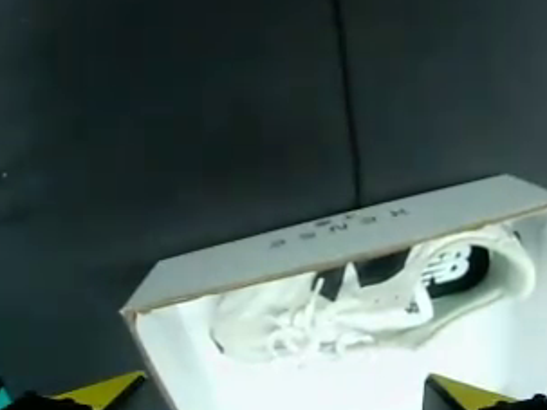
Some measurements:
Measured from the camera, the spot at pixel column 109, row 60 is 33.1 centimeters away.
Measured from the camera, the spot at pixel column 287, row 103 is 33.6 centimeters away.
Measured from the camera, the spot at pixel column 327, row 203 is 35.6 centimeters away.
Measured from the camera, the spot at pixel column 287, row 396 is 40.2 centimeters away.
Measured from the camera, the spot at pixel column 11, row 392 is 44.6 centimeters away.
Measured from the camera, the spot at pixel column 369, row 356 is 38.4 centimeters away.
